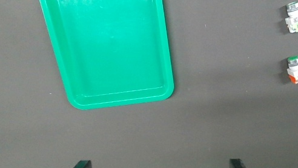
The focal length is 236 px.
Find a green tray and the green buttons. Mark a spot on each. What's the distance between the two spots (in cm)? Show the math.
Green tray: at (105, 29), depth ≈ 55.0 cm
Green buttons: at (296, 19), depth ≈ 51.8 cm
Difference across the image ≈ 43.3 cm
Depth difference = 55.0 - 51.8 = 3.2 cm
Total distance = sqrt(difference across the image^2 + depth difference^2) = sqrt(43.3^2 + 3.2^2) = 43.4 cm
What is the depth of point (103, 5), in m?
0.53
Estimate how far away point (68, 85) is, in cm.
56.3
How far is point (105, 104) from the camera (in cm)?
58.3
